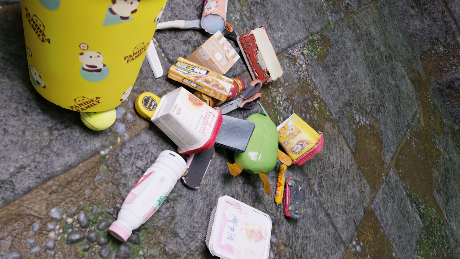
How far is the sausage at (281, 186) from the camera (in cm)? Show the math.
Edge pixels: (283, 163), (277, 204)
Physical size: about 12.2 cm
Apparent size = sqrt((283 - 277)^2 + (204 - 163)^2) = 41 px
Focal length: about 330 px
Distance = focal length * physical size / apparent size = 330 * 12.2 / 41 = 98.2 cm
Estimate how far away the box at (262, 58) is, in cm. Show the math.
Edge pixels: (249, 31), (270, 82)
Physical size: about 17.2 cm
Apparent size = sqrt((270 - 249)^2 + (82 - 31)^2) = 55 px
Distance = focal length * physical size / apparent size = 330 * 17.2 / 55 = 103.2 cm
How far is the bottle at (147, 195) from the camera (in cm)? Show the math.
Edge pixels: (178, 154), (115, 238)
Physical size: about 21.1 cm
Apparent size = sqrt((178 - 115)^2 + (238 - 154)^2) = 105 px
Distance = focal length * physical size / apparent size = 330 * 21.1 / 105 = 66.3 cm
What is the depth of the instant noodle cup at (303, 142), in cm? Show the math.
Edge pixels: (285, 120), (313, 156)
Physical size: about 13.8 cm
Apparent size = sqrt((313 - 285)^2 + (156 - 120)^2) = 46 px
Distance = focal length * physical size / apparent size = 330 * 13.8 / 46 = 99.0 cm
